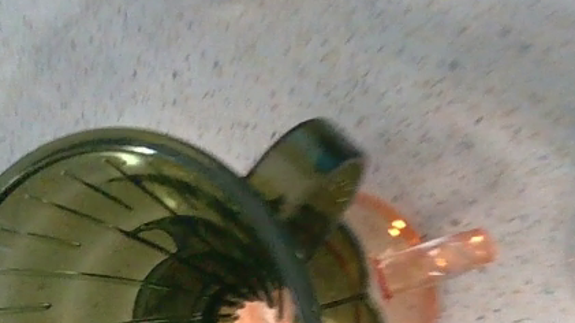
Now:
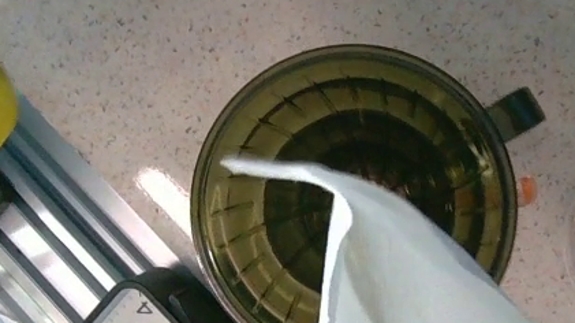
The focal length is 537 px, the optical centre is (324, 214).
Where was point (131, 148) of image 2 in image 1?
hidden
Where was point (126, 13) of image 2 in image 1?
hidden
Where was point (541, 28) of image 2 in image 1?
[453, 48]
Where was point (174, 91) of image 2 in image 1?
hidden
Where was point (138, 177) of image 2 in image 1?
out of view
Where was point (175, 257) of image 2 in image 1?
out of view
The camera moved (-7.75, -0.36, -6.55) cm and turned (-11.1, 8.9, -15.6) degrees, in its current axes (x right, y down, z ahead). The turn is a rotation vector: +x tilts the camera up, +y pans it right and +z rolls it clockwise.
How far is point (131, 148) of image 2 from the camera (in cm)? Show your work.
Same point in image 1: hidden, so can't triangulate
Depth ≈ 36.2 cm
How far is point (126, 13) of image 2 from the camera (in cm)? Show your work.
Same point in image 1: hidden, so can't triangulate
Depth ≈ 35.5 cm
